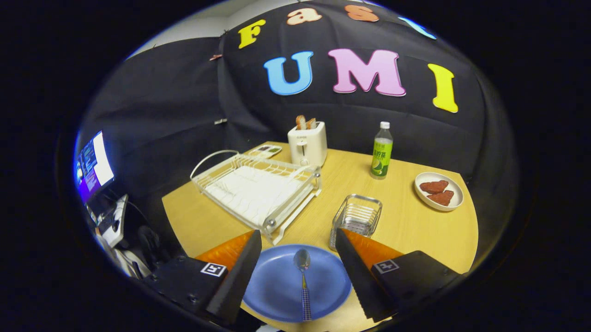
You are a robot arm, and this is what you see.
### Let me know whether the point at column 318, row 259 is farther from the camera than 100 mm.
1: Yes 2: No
1: Yes

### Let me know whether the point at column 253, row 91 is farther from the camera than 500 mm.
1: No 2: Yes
2: Yes

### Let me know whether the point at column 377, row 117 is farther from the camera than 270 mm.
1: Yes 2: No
1: Yes

